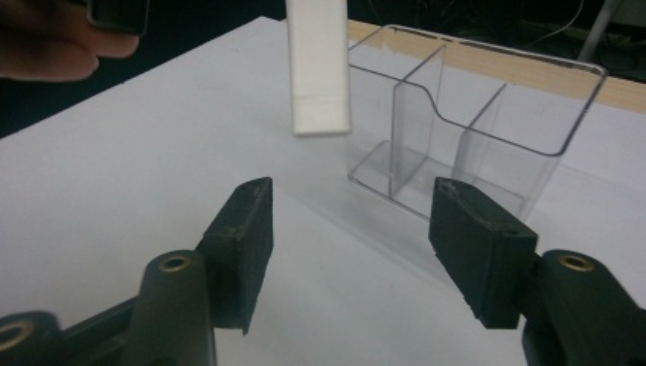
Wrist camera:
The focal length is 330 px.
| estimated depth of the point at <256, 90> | 38 cm |
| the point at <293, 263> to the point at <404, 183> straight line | 9 cm |
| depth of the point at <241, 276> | 7 cm |
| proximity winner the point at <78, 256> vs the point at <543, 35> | The point at <78, 256> |
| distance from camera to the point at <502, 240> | 6 cm |
